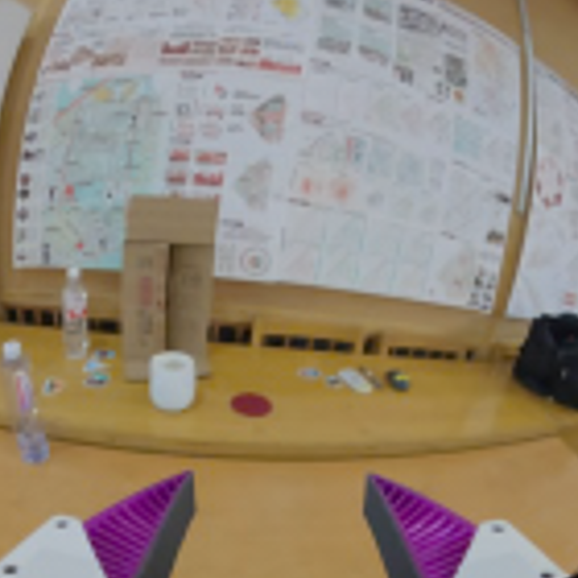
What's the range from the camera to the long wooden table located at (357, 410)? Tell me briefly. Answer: 31 inches.
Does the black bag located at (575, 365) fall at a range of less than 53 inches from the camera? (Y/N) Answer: Y
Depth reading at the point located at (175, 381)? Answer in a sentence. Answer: The camera is 25 inches from the point located at (175, 381).
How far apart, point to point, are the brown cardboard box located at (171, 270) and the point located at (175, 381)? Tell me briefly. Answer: About 12 inches apart.
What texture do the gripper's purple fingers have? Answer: The purple gripper fingers have a ribbed texture with rows of parallel ridges.
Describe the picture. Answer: A gripper with purple fingers faces a wooden surface holding plastic bottles, a cardboard box, a white cylindrical object, a dark red disc and other small items, with large printed posters on the wall behind.
